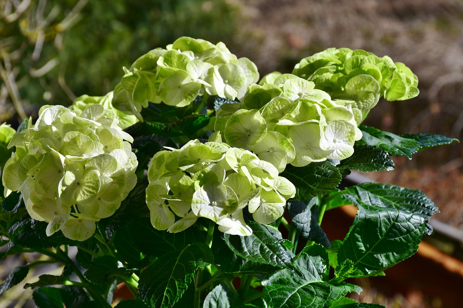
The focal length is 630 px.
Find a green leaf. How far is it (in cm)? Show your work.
Location: (394, 199)
Endpoints: (347, 188), (439, 211)
Size in pixels = √((439 - 347)² + (211 - 188)²) = 95 px
Real size ≈ 9.0 cm
Depth = focal length × real size / size in pixels = 630 × 9.0 / 95 = 59.7 cm
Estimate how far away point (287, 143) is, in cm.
49.5
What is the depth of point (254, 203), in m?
0.477
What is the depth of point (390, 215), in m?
0.529
